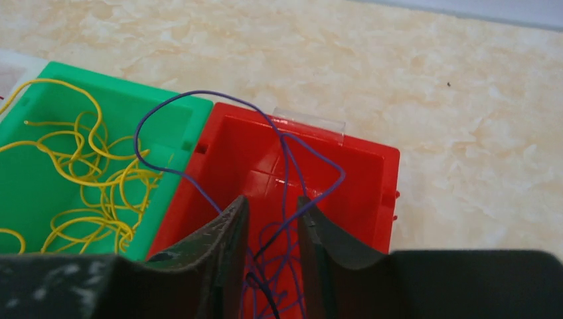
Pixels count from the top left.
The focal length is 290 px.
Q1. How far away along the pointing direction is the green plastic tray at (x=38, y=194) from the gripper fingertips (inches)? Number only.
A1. 1.1

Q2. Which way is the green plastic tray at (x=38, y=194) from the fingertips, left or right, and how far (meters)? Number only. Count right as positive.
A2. -0.163

